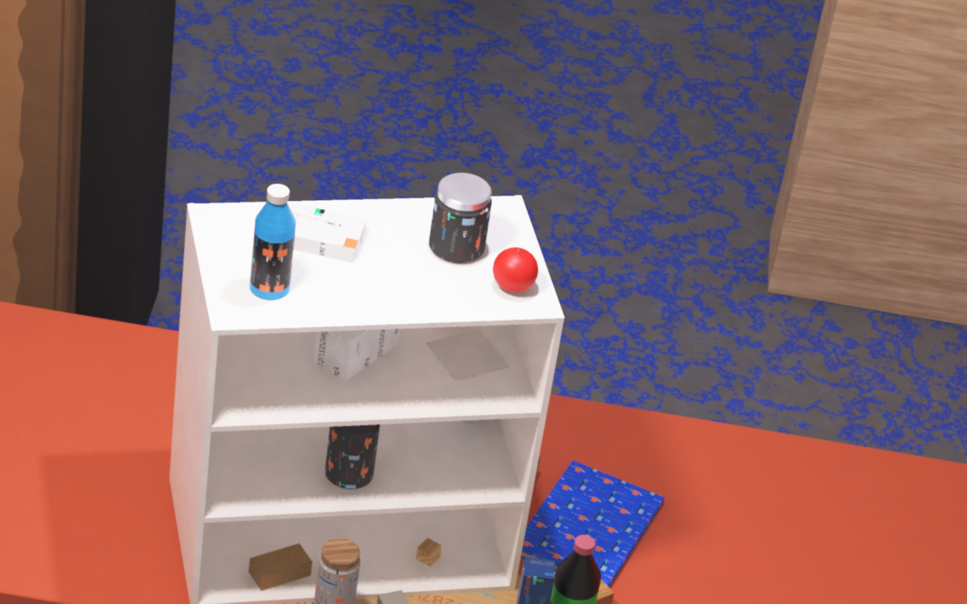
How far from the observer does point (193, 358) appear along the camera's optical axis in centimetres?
388.0

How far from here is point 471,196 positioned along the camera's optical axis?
3.806 meters

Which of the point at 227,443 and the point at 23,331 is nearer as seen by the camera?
the point at 227,443

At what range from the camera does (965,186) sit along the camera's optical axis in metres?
5.648

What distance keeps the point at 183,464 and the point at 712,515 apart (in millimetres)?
880

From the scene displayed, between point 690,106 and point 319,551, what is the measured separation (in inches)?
101.06

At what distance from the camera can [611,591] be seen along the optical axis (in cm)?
411.1

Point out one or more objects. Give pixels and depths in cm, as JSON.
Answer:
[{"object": "jar", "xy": [338, 572], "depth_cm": 393.8}]

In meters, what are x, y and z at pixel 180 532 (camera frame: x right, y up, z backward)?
(-0.470, -0.357, -4.115)

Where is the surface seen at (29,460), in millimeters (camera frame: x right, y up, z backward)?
(-723, -252, -4229)

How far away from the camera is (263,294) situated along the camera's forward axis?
12.253 ft

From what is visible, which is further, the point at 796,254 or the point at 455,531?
the point at 796,254

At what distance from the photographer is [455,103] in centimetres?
631.3

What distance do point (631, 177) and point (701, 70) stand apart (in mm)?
519

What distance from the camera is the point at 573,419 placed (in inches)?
175.91

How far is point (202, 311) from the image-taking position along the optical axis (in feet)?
12.372

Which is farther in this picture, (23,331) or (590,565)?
(23,331)

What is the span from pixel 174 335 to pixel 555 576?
91.1 centimetres
